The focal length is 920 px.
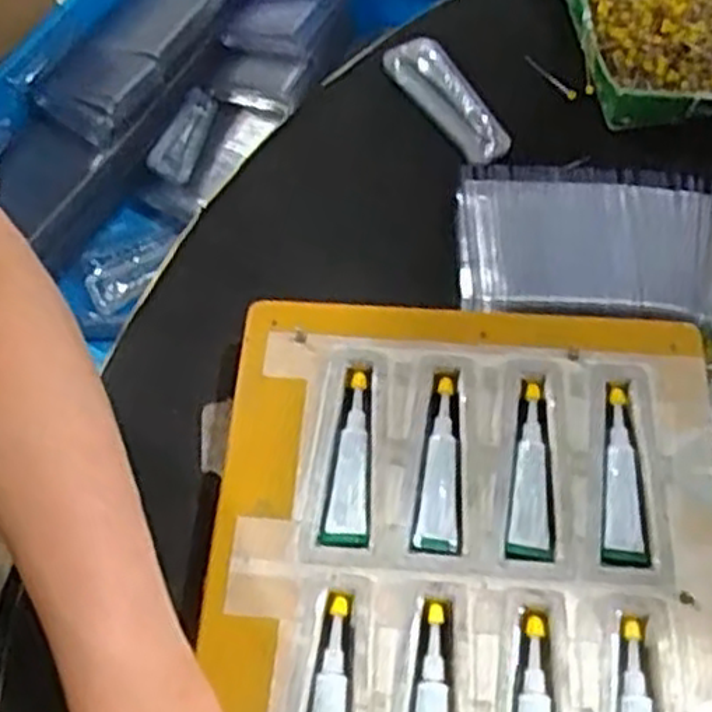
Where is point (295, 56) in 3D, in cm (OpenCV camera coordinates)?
(-5.8, -29.0, 89.0)

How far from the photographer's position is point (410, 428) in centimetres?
43.6

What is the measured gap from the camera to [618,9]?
591 mm

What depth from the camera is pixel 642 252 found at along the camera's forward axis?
0.503m

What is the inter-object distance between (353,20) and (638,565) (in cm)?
64.9

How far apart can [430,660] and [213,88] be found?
2.202 ft

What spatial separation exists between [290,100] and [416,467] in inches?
22.29

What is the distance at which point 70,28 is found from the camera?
90.0 centimetres

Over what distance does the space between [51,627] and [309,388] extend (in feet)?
0.536

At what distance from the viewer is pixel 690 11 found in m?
0.576

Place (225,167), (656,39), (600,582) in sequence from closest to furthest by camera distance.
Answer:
(600,582), (656,39), (225,167)

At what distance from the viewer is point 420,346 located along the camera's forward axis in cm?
46.2

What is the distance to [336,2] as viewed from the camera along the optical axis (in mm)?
880

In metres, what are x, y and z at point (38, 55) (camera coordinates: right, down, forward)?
(-0.311, -0.294, 0.900)

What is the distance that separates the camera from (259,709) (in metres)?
0.377

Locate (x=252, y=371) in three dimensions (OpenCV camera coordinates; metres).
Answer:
(-0.051, 0.008, 0.456)

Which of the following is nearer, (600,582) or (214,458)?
(600,582)

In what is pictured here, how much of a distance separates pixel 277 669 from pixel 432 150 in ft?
1.091

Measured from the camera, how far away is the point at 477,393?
0.446 m

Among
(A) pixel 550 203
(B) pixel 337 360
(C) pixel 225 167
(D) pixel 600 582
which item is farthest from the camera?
(C) pixel 225 167

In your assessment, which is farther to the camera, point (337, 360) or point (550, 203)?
point (550, 203)

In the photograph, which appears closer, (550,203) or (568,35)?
(550,203)

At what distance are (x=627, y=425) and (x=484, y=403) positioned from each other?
68mm
